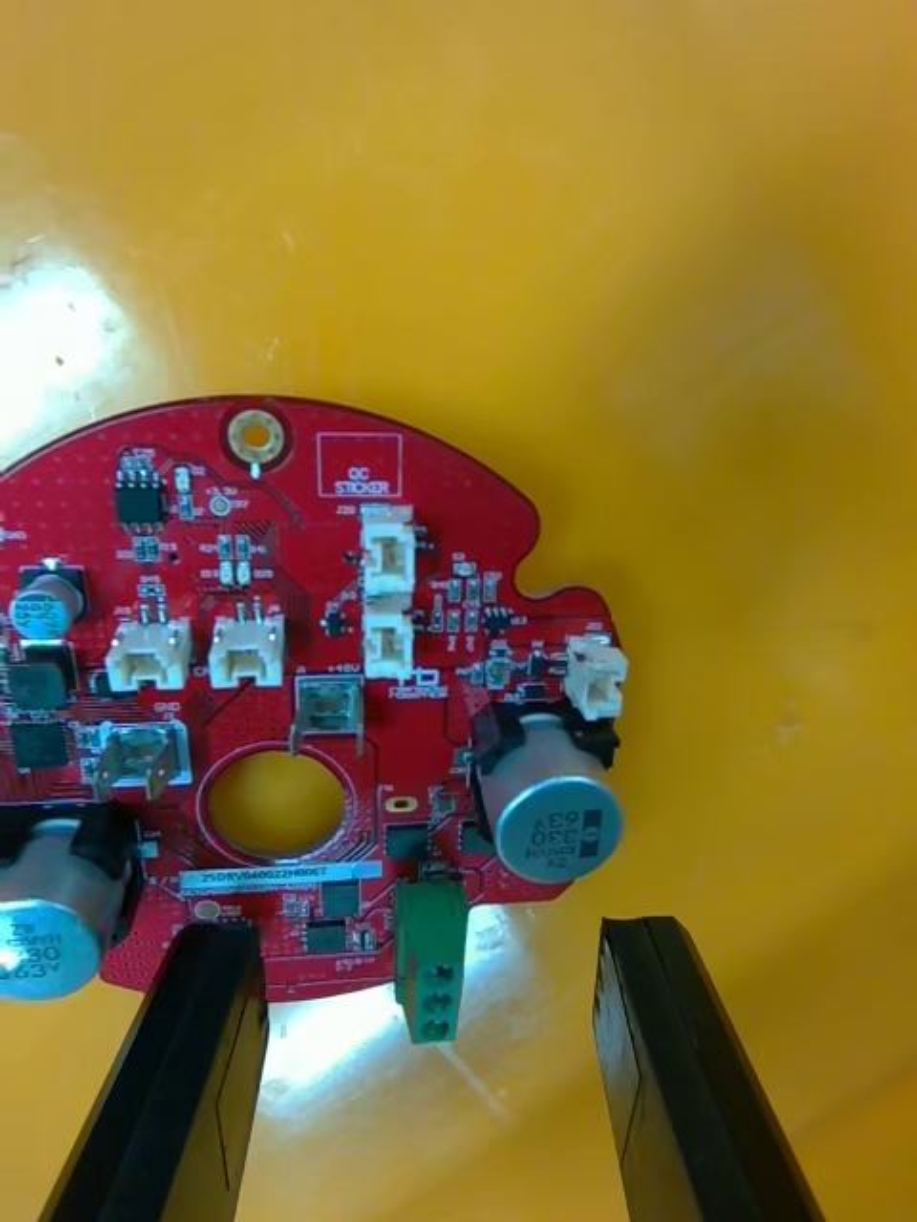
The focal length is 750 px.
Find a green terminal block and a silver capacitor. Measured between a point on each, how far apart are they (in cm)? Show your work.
Green terminal block: pixel (432, 955), depth: about 10.2 cm
Silver capacitor: pixel (554, 810), depth: about 8.7 cm
Difference in the image plane: about 2.8 cm
Depth difference = 10.2 - 8.7 = 1.5 cm
Straight-line distance = sqrt(difference in the image plane^2 + depth difference^2) = sqrt(2.8^2 + 1.5^2) = 3.2 cm
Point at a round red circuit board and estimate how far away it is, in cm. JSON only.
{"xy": [325, 573], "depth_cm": 9.0}
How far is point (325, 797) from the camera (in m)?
0.109
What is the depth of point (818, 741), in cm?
11.8
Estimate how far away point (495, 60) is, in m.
0.091
